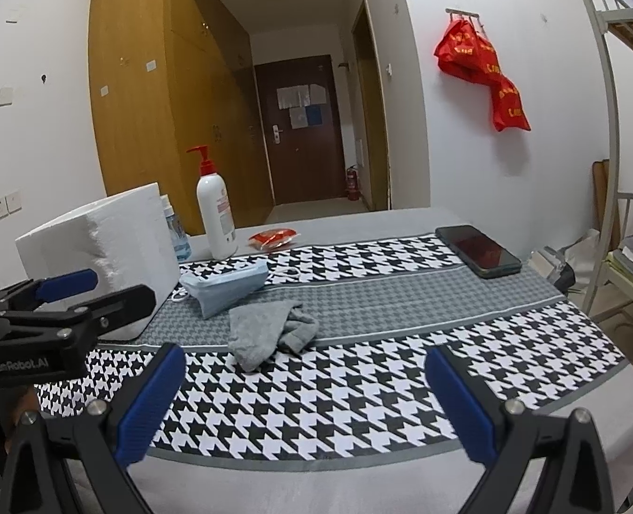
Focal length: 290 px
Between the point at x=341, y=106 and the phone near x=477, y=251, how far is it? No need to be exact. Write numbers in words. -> three hundred seventy centimetres
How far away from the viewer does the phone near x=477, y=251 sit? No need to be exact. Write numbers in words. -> thirty-seven centimetres
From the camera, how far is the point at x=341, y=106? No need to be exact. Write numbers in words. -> three hundred forty-seven centimetres
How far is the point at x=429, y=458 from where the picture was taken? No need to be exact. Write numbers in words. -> fourteen centimetres
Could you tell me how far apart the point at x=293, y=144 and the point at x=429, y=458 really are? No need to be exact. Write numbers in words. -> three hundred ninety-four centimetres
